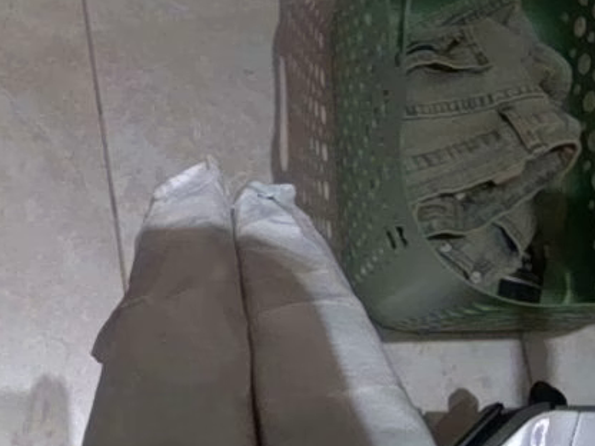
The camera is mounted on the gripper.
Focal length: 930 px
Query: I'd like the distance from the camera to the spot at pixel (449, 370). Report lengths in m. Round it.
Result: 0.86 meters.
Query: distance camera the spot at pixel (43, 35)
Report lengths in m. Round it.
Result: 0.87 meters from the camera.
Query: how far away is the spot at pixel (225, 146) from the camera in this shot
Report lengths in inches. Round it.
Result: Close to 34 inches.
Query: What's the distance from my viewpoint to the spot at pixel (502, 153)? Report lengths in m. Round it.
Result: Estimated at 0.80 meters.
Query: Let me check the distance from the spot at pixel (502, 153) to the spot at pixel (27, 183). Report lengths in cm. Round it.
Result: roughly 41 centimeters
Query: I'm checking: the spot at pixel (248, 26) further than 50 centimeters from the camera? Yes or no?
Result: yes
